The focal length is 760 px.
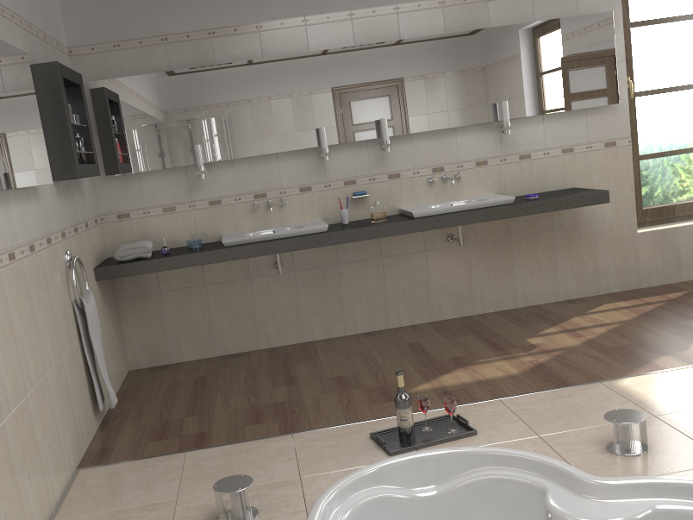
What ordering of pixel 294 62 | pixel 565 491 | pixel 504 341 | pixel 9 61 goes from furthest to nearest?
pixel 294 62 > pixel 504 341 > pixel 9 61 > pixel 565 491

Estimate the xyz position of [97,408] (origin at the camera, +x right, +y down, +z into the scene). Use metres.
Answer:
(-1.34, 0.80, 4.05)

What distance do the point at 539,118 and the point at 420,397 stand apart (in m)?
2.64

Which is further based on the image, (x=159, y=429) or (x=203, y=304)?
(x=203, y=304)

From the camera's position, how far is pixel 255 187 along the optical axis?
16.6 ft

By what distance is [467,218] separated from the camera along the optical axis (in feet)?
15.7

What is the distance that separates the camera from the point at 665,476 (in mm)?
2655

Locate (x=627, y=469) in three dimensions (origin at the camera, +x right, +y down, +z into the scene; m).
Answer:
(1.01, 0.76, 2.79)

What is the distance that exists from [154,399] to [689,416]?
2787 mm

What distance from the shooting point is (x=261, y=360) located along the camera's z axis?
4.91m

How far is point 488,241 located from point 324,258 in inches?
44.9

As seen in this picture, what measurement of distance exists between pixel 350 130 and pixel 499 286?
4.95 ft

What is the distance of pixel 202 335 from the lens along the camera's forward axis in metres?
5.14

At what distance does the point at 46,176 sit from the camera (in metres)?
3.43

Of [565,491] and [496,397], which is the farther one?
[496,397]

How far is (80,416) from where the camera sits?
367cm

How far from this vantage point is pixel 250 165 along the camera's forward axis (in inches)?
198

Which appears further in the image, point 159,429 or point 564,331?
point 564,331

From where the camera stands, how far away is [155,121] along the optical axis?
484 cm

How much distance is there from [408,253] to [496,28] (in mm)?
1565

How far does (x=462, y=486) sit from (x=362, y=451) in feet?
1.47

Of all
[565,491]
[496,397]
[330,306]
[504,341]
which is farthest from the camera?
[330,306]

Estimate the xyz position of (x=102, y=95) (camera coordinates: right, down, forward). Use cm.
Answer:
(-154, -104, 478)
